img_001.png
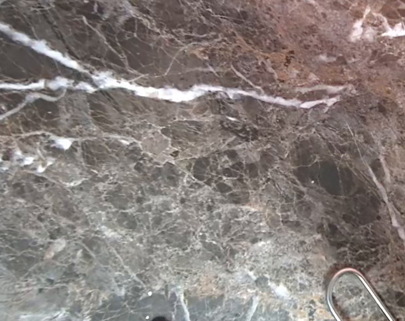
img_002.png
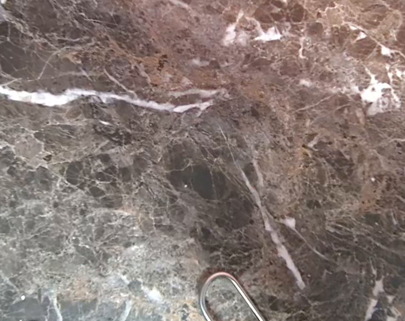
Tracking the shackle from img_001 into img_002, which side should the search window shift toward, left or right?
left

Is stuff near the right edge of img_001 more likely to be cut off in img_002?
no

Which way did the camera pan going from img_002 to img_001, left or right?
left

